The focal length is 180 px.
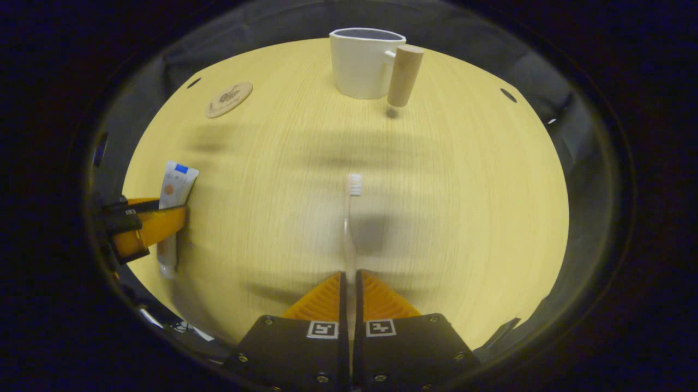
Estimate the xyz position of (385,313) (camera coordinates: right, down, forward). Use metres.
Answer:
(0.021, 0.076, 0.083)

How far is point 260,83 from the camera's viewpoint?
0.639 feet

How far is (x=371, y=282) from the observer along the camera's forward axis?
12.4 cm

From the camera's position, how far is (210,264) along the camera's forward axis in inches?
5.46

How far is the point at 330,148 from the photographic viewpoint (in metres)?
0.166

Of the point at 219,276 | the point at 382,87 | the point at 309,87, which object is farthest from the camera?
the point at 309,87

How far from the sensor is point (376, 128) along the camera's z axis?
17.2cm

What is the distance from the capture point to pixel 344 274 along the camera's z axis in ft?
0.463

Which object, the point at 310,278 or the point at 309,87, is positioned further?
the point at 309,87

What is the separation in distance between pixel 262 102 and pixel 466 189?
0.936ft

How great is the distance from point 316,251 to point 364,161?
10.4 cm

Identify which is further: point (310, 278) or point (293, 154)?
point (293, 154)

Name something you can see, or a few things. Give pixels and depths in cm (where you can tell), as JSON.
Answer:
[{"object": "white cup", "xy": [365, 63]}, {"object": "pale toothbrush", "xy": [350, 256], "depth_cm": 14.5}]

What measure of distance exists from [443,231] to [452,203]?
3.3 cm

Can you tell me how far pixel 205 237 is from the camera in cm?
14.5

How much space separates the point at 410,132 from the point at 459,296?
213 millimetres

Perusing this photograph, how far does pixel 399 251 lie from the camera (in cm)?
14.6

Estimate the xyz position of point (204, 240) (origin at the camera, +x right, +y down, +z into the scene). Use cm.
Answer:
(-16.8, 5.2, 14.4)
